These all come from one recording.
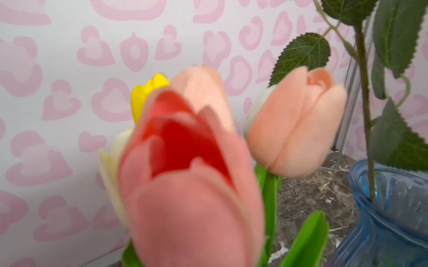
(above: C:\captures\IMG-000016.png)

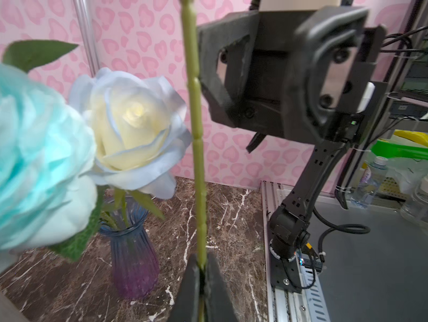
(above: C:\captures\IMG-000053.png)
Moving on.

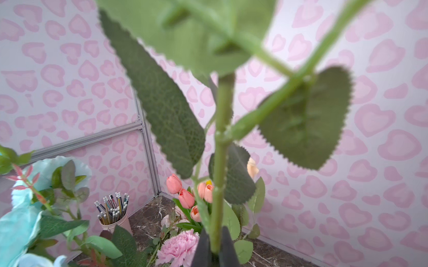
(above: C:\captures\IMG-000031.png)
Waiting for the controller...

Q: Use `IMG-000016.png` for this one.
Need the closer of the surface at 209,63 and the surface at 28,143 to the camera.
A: I'd say the surface at 28,143.
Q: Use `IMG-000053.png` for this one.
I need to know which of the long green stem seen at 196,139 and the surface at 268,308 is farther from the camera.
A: Probably the surface at 268,308.
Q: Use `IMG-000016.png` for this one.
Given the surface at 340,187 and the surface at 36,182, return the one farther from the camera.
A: It would be the surface at 340,187.
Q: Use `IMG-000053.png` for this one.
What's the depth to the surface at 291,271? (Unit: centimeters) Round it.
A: I'd say 49cm.
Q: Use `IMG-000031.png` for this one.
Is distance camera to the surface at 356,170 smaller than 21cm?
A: No
